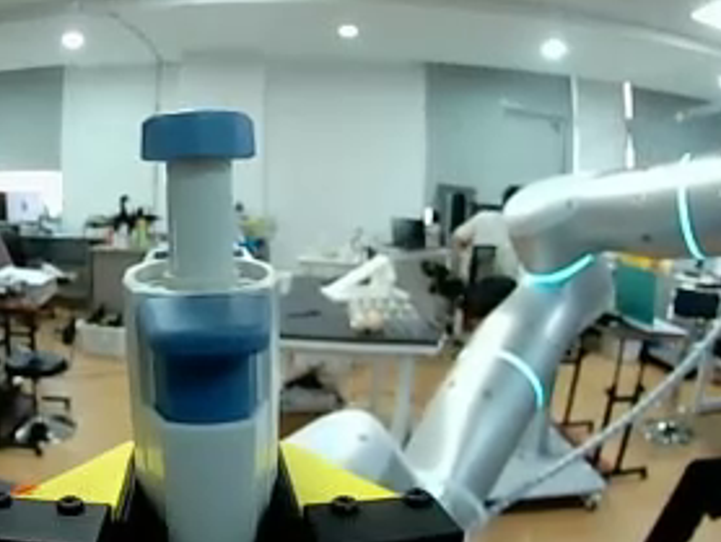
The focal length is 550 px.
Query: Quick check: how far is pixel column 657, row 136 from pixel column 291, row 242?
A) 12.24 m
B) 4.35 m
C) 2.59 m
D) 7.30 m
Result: B
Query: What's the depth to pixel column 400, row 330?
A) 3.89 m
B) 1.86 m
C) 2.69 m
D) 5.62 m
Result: B
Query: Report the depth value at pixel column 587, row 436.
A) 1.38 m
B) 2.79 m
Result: B
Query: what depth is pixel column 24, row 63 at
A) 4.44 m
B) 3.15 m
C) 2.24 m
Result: A
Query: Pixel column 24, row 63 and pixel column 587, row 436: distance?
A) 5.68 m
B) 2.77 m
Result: A
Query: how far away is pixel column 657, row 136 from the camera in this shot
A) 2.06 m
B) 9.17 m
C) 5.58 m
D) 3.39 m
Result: C
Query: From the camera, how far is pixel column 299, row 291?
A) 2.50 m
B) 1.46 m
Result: A
